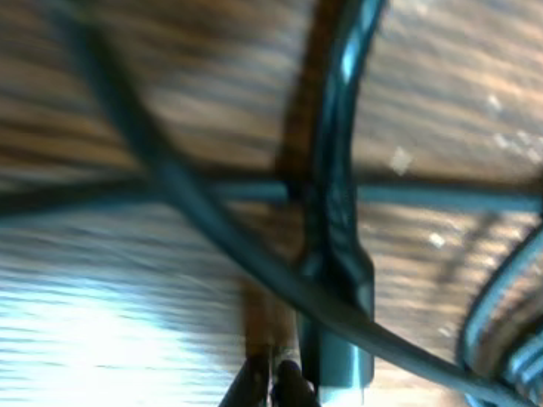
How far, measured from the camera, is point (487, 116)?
0.220 feet

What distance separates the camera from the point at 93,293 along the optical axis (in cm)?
7.5

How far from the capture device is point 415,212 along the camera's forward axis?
76mm

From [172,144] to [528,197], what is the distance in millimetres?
58

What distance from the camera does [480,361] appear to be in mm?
110

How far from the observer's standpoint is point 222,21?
0.173 feet

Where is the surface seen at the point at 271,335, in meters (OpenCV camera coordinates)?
(0.000, 0.025, 0.089)

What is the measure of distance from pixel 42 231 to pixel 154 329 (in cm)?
2.7

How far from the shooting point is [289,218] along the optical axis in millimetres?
72

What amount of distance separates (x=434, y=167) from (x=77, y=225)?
52 mm

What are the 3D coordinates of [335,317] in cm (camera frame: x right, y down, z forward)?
(1.0, 1.8, 7.6)

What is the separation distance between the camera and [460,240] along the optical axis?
0.08 metres

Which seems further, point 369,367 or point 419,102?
point 369,367

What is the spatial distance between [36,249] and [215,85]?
35 mm

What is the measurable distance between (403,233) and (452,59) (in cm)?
2.9

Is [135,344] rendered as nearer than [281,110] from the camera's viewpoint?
No

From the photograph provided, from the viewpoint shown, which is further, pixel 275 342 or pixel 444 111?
pixel 275 342

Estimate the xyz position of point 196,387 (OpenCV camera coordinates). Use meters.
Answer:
(-0.015, 0.037, 0.096)

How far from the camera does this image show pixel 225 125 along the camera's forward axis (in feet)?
0.20

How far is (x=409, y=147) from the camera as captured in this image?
0.223 feet
